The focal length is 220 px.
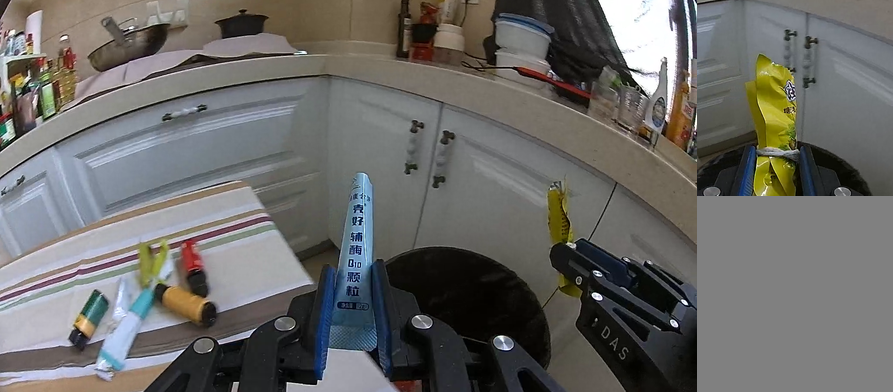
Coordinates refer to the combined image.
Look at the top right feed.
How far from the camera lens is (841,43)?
37.9cm

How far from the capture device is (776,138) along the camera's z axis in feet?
0.39

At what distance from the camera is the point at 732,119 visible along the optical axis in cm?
95.1

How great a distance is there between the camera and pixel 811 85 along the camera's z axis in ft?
1.65

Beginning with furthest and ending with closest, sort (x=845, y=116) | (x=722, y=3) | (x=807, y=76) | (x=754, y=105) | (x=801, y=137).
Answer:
(x=722, y=3)
(x=801, y=137)
(x=807, y=76)
(x=845, y=116)
(x=754, y=105)

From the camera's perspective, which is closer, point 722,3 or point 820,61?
point 820,61

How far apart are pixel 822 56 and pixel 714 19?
47.0 cm

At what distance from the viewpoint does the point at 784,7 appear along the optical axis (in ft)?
1.63

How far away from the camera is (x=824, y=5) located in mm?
346

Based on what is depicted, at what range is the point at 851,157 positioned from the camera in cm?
43.6

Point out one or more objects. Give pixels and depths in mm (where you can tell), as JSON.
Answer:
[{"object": "black round bin", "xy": [834, 163], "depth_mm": 334}, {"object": "yellow string-tied wrapper", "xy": [774, 124]}]

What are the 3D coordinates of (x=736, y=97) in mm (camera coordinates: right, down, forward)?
(-247, -4, 906)

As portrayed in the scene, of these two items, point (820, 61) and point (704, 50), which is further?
point (704, 50)

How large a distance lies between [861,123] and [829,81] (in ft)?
0.36

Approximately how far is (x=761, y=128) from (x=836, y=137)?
0.37m

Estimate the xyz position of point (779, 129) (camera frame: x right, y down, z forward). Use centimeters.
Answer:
(-0.9, 1.7, 12.1)

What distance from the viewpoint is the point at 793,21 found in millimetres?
487

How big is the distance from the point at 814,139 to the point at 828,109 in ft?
0.40
